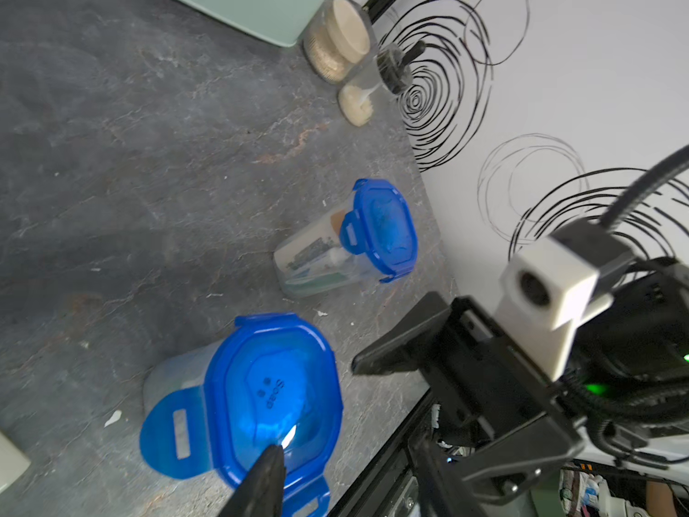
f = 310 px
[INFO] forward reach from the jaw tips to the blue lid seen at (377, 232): 187 millimetres
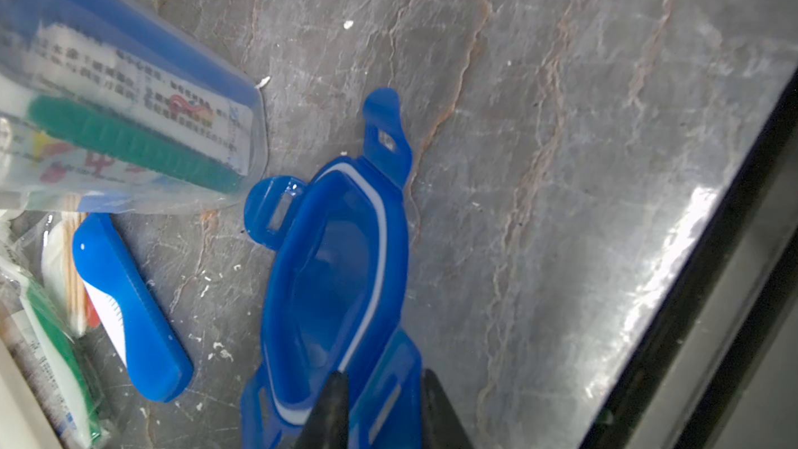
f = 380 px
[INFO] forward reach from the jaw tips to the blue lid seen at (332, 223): 69 millimetres
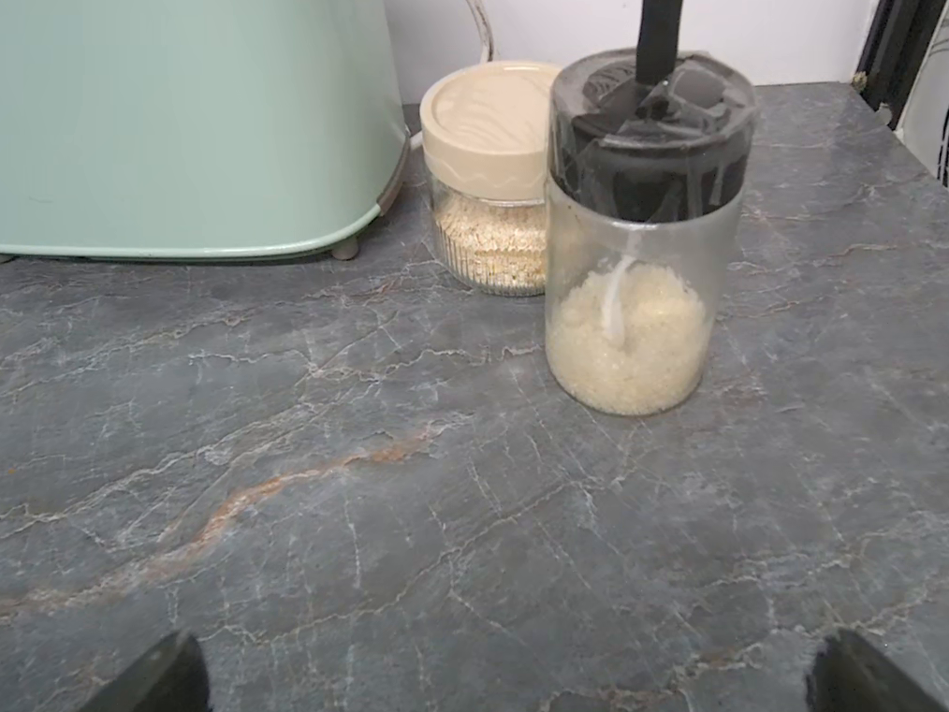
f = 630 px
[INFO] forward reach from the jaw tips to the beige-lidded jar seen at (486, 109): 203 millimetres
